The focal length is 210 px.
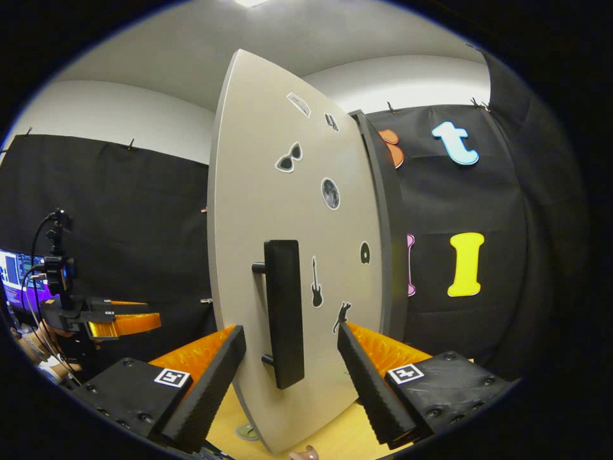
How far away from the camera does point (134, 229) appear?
1.000 metres

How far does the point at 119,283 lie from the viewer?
87.0 centimetres

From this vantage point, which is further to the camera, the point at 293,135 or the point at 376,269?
the point at 376,269

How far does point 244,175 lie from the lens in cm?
13.4

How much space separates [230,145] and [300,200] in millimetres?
82

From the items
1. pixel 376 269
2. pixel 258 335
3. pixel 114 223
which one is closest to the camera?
pixel 258 335

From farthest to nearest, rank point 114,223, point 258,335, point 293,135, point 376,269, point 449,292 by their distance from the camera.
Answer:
point 114,223
point 449,292
point 376,269
point 293,135
point 258,335

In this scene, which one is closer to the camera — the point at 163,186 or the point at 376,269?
the point at 376,269

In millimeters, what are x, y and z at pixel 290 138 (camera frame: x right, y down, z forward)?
(-14, -105, 187)

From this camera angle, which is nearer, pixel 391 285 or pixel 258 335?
pixel 258 335

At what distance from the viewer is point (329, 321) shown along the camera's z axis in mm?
196

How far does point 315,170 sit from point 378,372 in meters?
0.207

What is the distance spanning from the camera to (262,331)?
128mm

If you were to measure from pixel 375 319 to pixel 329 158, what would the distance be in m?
0.308

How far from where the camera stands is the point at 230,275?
116mm

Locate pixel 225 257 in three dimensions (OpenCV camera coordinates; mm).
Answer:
(-48, 18, 115)

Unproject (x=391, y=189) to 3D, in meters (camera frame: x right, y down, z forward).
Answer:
(0.202, -0.108, 0.447)

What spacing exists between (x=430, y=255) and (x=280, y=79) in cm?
82.0

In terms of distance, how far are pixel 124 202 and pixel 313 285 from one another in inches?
59.49

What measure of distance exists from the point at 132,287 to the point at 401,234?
4.836 feet

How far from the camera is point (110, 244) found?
0.890 m

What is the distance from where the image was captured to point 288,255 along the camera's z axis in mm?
134

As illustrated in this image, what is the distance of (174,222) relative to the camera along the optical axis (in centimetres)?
113.8
